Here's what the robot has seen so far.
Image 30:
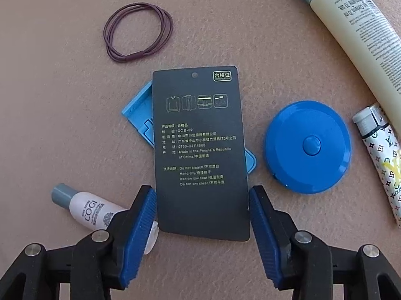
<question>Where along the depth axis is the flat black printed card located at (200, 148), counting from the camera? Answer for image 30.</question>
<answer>The camera is 12.5 cm from the flat black printed card located at (200, 148).</answer>
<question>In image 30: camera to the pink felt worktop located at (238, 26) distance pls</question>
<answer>I'd estimate 14.5 cm.</answer>
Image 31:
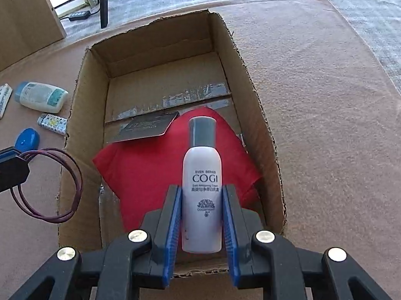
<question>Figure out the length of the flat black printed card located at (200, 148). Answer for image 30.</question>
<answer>About 9.6 cm.</answer>
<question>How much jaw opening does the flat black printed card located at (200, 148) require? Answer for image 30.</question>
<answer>That'd be about 4.9 cm.</answer>
